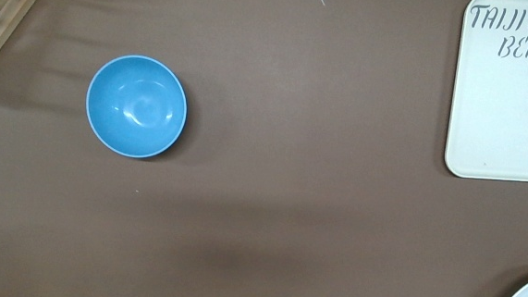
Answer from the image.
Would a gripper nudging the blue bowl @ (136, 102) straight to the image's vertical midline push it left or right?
Right
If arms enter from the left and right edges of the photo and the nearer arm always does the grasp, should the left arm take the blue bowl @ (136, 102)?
Yes
